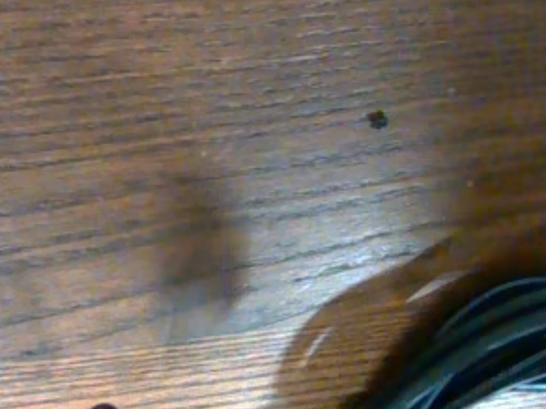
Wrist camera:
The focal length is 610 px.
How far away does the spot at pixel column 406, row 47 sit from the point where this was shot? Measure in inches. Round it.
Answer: It's 4 inches away.
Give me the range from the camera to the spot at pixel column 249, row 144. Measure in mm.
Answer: 99 millimetres or so.
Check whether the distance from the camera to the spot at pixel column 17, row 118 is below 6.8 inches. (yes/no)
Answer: Yes.
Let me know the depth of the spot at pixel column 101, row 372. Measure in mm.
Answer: Around 108 millimetres.
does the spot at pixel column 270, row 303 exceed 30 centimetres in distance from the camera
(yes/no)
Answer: No.
